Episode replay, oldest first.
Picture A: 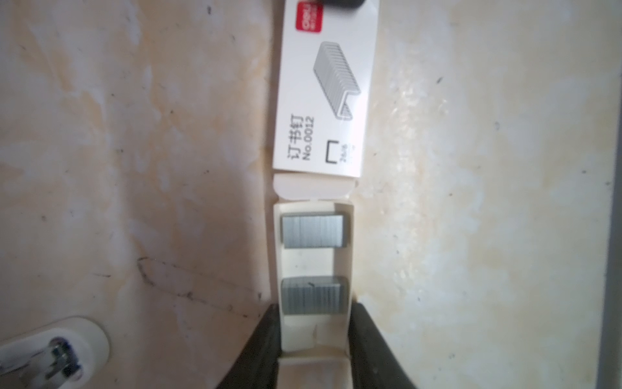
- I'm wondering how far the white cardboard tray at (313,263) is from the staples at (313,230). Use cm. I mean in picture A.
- 1.4 cm
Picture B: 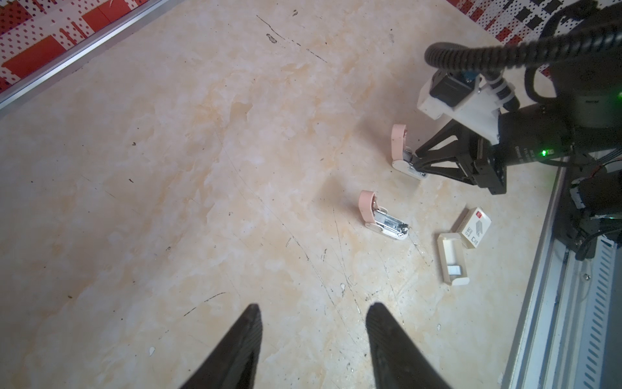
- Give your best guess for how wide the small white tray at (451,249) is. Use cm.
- 3.7 cm
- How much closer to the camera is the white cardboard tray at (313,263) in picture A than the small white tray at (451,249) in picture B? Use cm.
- 23.7 cm
